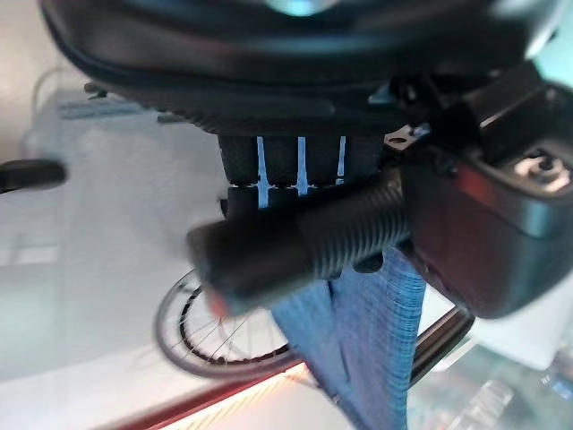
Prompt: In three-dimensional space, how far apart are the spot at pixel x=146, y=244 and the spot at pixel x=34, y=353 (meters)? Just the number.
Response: 0.362

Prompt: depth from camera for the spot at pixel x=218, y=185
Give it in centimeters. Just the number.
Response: 81.5

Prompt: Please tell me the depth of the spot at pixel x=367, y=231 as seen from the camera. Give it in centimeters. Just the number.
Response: 8.7

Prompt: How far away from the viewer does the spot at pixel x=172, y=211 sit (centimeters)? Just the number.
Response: 75.4

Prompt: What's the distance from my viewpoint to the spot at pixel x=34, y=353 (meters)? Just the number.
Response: 0.659

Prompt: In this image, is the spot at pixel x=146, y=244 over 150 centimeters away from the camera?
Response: No

